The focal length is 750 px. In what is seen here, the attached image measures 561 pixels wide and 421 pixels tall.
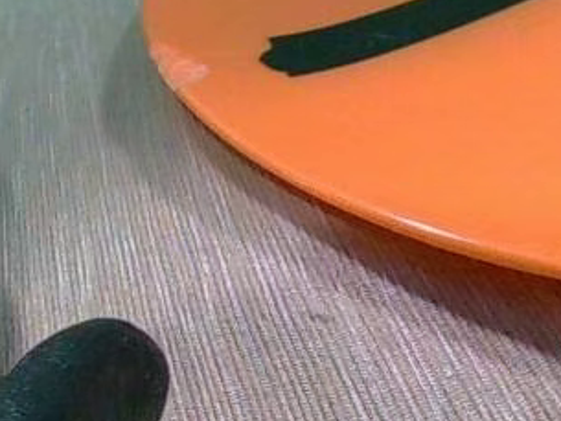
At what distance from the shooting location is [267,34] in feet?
0.58

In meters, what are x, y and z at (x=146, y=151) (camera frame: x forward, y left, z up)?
(0.176, 0.030, 0.013)

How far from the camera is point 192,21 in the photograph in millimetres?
182

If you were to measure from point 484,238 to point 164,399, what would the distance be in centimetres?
5.1

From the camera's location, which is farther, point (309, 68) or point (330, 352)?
point (309, 68)

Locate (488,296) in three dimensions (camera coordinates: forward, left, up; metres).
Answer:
(0.119, -0.034, -0.014)

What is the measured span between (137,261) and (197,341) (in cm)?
2.7

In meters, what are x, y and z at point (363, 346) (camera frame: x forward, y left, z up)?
(0.120, -0.014, -0.022)

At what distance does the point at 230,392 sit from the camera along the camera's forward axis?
122 mm

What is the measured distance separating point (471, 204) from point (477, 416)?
3.2cm

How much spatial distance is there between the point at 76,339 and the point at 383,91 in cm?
8.5

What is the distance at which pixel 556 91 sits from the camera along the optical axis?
0.14 meters

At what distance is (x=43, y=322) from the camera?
0.15m

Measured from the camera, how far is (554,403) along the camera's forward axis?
103mm

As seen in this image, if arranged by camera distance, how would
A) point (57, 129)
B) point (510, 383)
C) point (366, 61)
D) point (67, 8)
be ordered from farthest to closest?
point (67, 8)
point (57, 129)
point (366, 61)
point (510, 383)

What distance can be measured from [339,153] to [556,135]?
38 mm

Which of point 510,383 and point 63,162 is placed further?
point 63,162

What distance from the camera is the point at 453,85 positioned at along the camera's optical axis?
0.15 metres

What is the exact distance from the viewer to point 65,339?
8.9 centimetres

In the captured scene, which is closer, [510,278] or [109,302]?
[510,278]

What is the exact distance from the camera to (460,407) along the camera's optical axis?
0.350ft

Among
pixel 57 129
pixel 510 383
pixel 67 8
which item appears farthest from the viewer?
pixel 67 8
